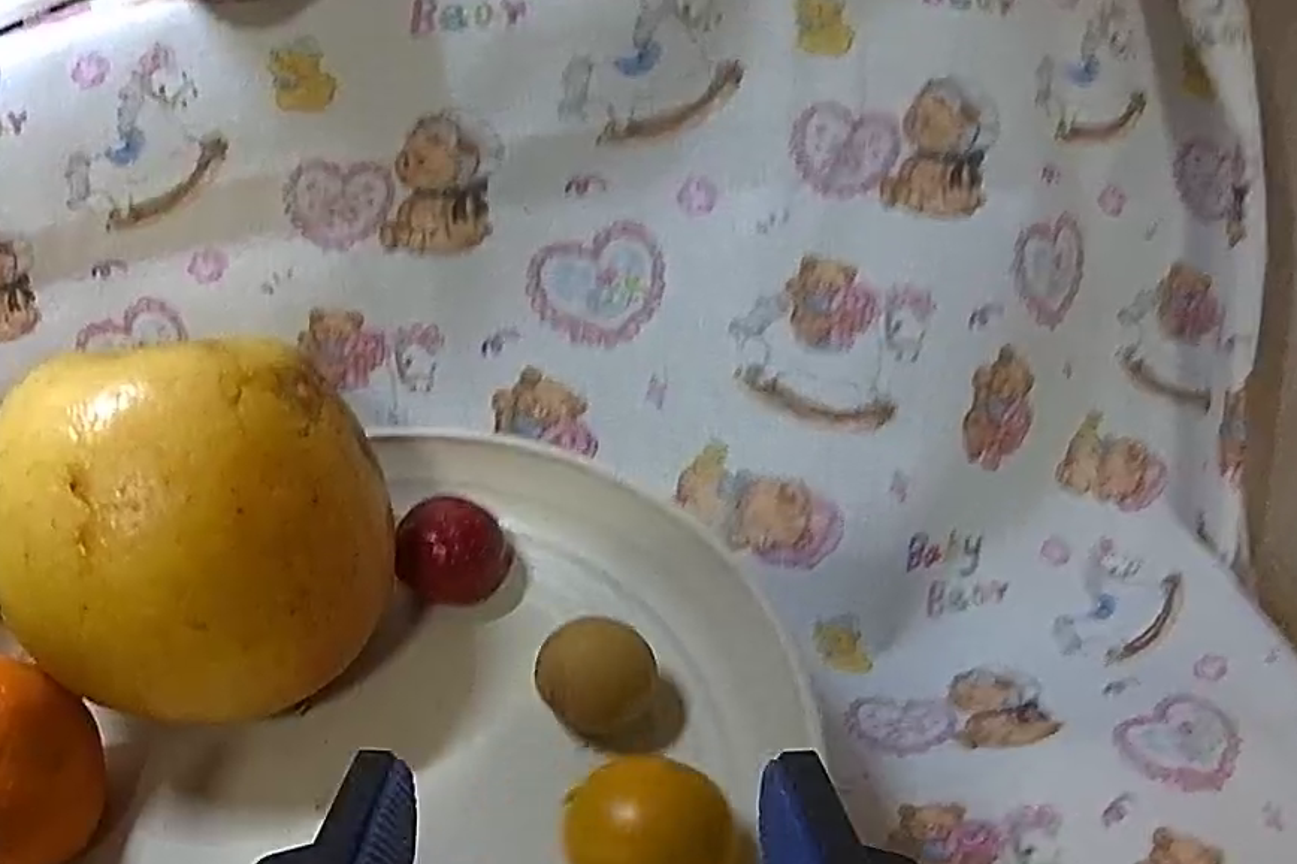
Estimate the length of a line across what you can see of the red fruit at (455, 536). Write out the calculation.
True span ≈ 2.6 cm
Opposite edges: (455, 495), (455, 607)
Span in the image = 607 - 495 = 112 px
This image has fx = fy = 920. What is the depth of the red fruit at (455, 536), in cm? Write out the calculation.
Distance from the camera = focal length × true span / span in the image = 920 × 2.6 / 112 = 21.4 cm
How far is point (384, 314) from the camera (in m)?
0.24
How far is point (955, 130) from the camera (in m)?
0.21
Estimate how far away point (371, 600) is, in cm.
18.2
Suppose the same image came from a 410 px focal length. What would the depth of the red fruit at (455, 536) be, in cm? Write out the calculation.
Distance from the camera = focal length × true span / span in the image = 410 × 2.6 / 112 = 9.5 cm
